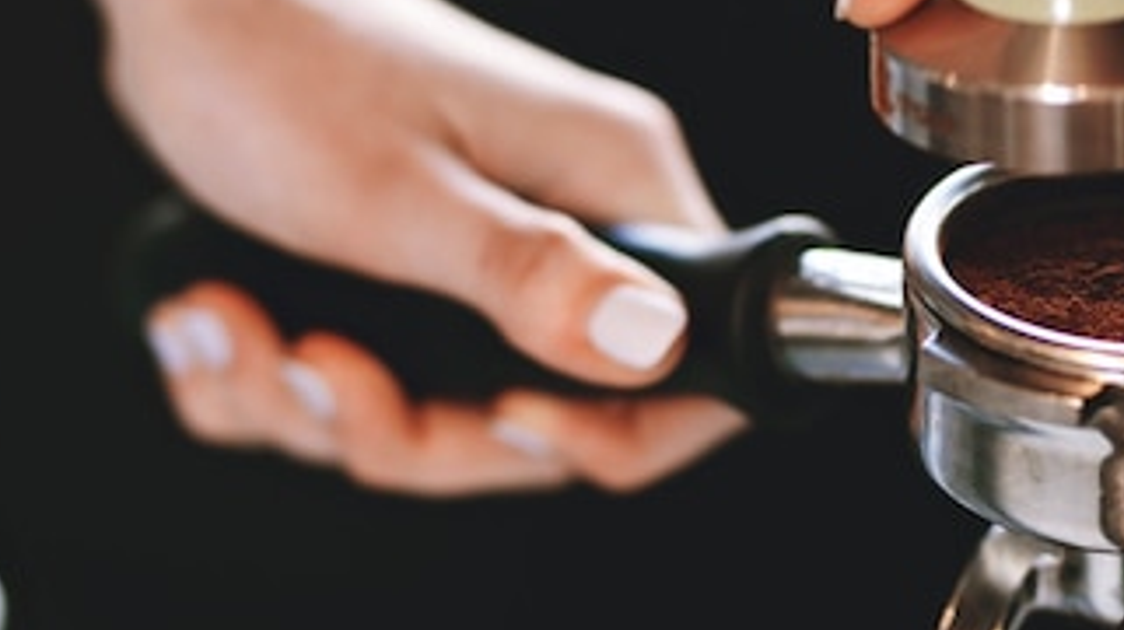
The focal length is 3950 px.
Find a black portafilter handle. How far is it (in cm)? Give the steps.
Pixel: (467, 341)
Opposite edges: (117, 278), (824, 397)
Size in the image = √((824 - 117)² + (397 - 278)²) = 717 px
Physical size ≈ 12.3 cm
Distance = focal length × physical size / size in the image = 3950 × 12.3 / 717 = 67.8 cm
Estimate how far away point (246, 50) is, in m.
0.70
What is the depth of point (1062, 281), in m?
0.57
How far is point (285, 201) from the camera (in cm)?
69.6
